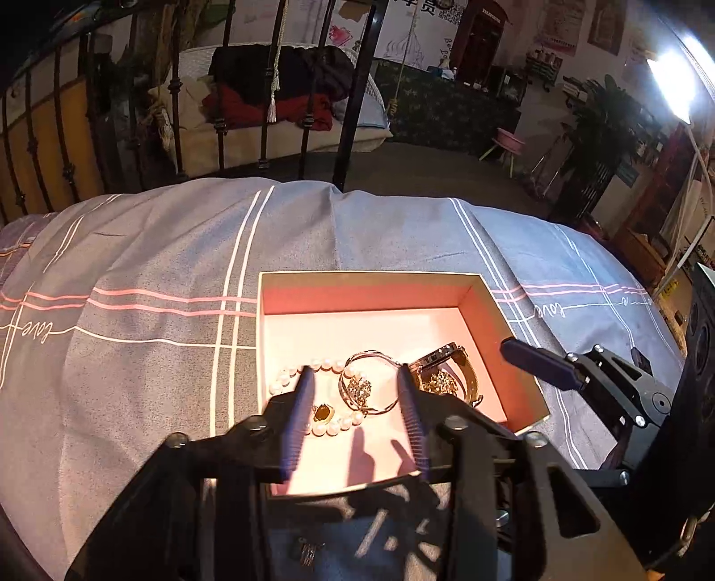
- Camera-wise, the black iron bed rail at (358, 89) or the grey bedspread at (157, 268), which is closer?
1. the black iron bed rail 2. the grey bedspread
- 2.
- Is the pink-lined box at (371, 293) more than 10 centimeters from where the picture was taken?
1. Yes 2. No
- 1.
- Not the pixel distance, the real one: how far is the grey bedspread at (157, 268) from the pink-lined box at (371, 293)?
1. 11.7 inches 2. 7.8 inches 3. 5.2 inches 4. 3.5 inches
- 2.
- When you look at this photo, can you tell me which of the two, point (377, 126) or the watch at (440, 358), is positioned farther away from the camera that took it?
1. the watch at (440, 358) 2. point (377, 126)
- 2.
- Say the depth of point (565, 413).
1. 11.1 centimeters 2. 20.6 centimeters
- 2.
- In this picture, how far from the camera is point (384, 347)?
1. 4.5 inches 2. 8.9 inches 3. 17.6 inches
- 2.
